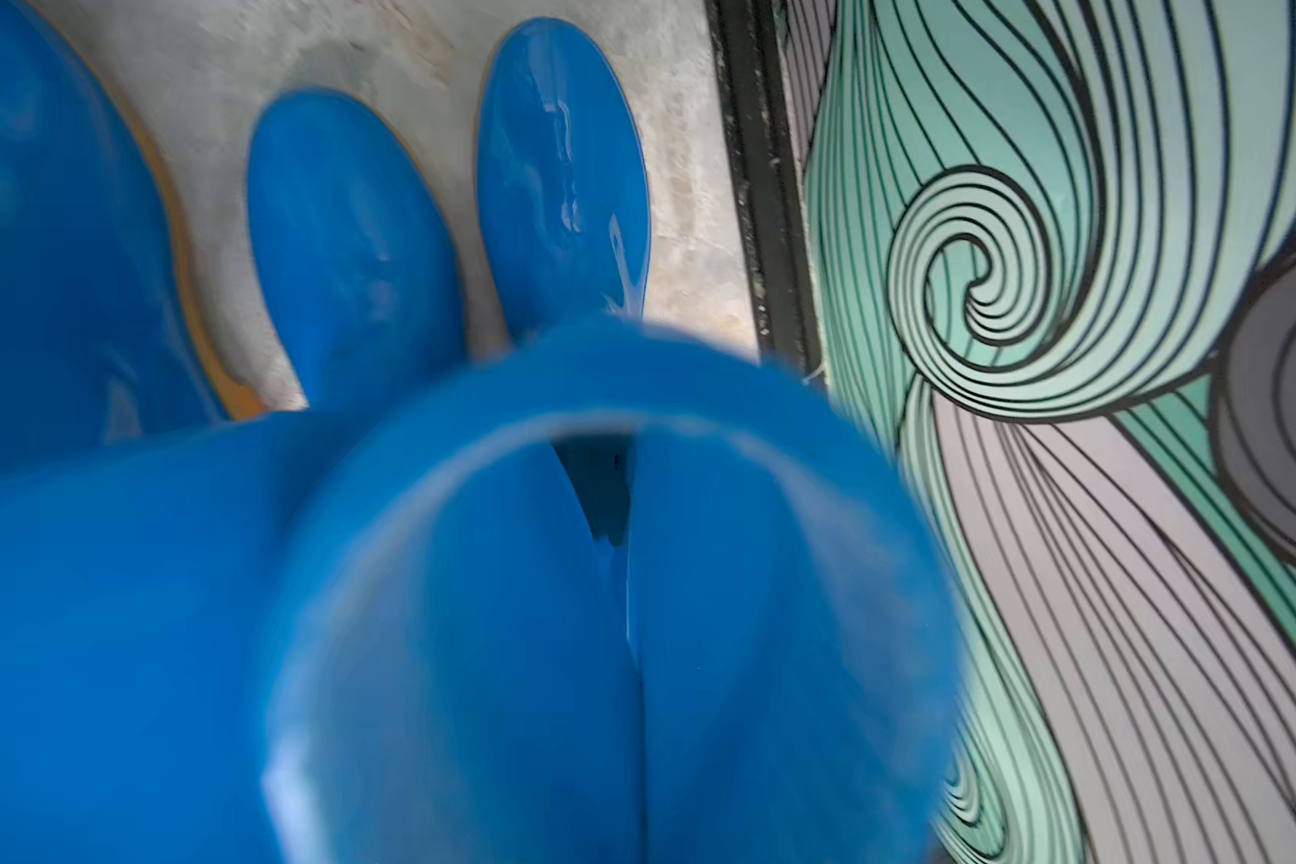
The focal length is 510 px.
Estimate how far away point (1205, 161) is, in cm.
16.3
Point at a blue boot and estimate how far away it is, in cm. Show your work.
Position in the image: (352, 237)
Opposite edges: (259, 275), (441, 216)
Size in pixels = sqrt((441 - 259)^2 + (275 - 216)^2) = 191 px
Physical size: about 8.3 cm
Depth = focal length * physical size / size in pixels = 510 * 8.3 / 191 = 22.2 cm
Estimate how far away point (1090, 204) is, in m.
0.197
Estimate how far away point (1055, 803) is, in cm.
29.0
